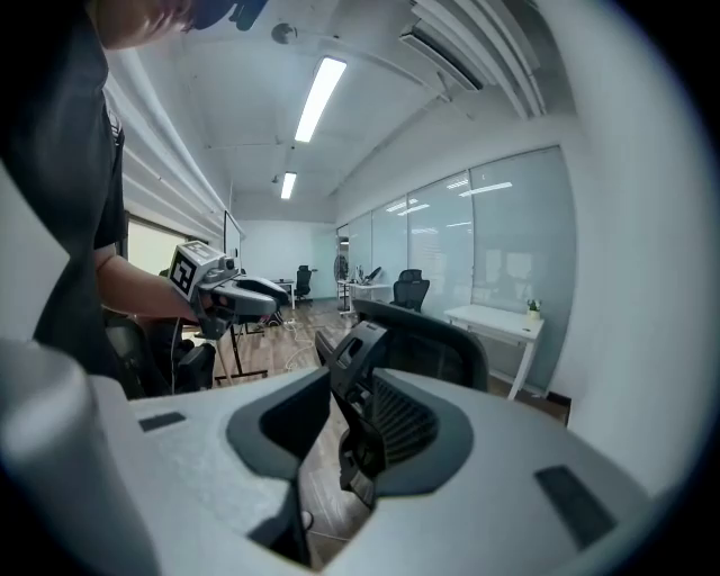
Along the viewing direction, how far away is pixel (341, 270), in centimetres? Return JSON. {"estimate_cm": 435.9}
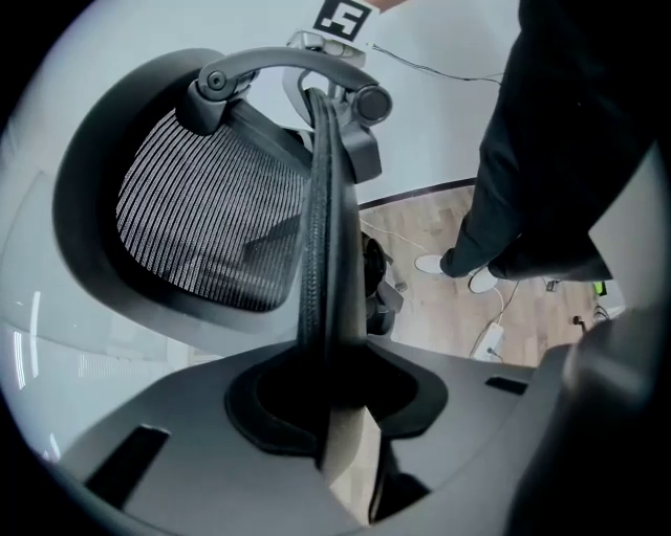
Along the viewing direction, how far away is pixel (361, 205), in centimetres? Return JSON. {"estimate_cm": 123.8}
